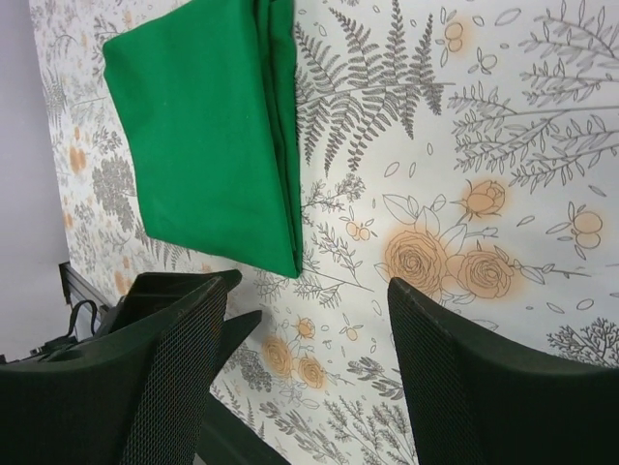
(1) Identify whichever of the surface at (x=196, y=368) and the surface at (x=359, y=23) lies farther from the camera.
Solution: The surface at (x=359, y=23).
(2) How far from the surface at (x=196, y=368) is the surface at (x=102, y=38) (centimetres)?
Solution: About 49.4 cm.
(3) Determine the distance from the surface at (x=359, y=23) to the surface at (x=398, y=219). In centimetres, please.
Solution: About 11.6 cm.
(4) Find the depth of the surface at (x=102, y=38). In centimetres, please.
Solution: About 45.6 cm.
(5) The surface at (x=56, y=90) vs the surface at (x=459, y=194): how much deeper into the scene is the first (centimetres)?
Solution: About 41.0 cm.
(6) what depth is the surface at (x=398, y=219) at
In centimetres, please.
Solution: About 22.7 cm.
(7) Report the depth value at the surface at (x=68, y=211). In centimetres, please.
Solution: About 70.1 cm.
